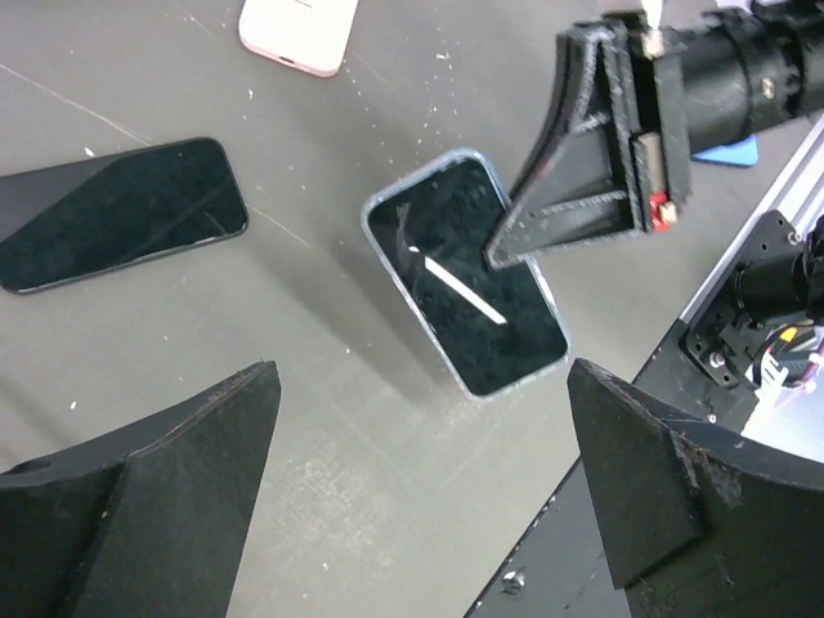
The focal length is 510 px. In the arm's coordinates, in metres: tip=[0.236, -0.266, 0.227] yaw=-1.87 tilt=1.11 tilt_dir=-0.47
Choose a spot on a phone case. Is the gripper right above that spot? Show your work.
Phone case: at (551, 299)
Where the gripper would land: (328, 399)
Gap right in the picture ≈ 0.115 m
Gap up in the picture ≈ 0.055 m
Picture right, in the arm's axes = (cos(yaw), sin(yaw)) = (cos(-1.87), sin(-1.87)) = (-0.295, -0.956)
Picture up, in the arm's axes = (-sin(yaw), cos(yaw)) = (0.956, -0.295)
Move = gap right · picture right + gap up · picture up = 0.115 · (-0.295, -0.956) + 0.055 · (0.956, -0.295) = (0.019, -0.126) m
Target = tip + move = (0.236, -0.266) + (0.019, -0.126) = (0.255, -0.392) m
Length of the move = √(0.019² + (-0.126)²) = 0.127 m
Lined up (within 0.02 m)? 0.127 ≥ 0.02, so no
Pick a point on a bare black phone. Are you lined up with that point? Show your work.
Bare black phone: at (116, 213)
Where the gripper would land: (328, 399)
Gap right in the picture ≈ -0.140 m
Gap up in the picture ≈ 0.113 m
Picture right, in the arm's axes = (cos(yaw), sin(yaw)) = (cos(-1.87), sin(-1.87)) = (-0.295, -0.956)
Picture up, in the arm's axes = (-sin(yaw), cos(yaw)) = (0.956, -0.295)
Move = gap right · picture right + gap up · picture up = -0.140 · (-0.295, -0.956) + 0.113 · (0.956, -0.295) = (0.149, 0.101) m
Target = tip + move = (0.236, -0.266) + (0.149, 0.101) = (0.385, -0.165) m
Length of the move = √(0.149² + 0.101²) = 0.180 m
Lined up (within 0.02 m)? 0.180 ≥ 0.02, so no
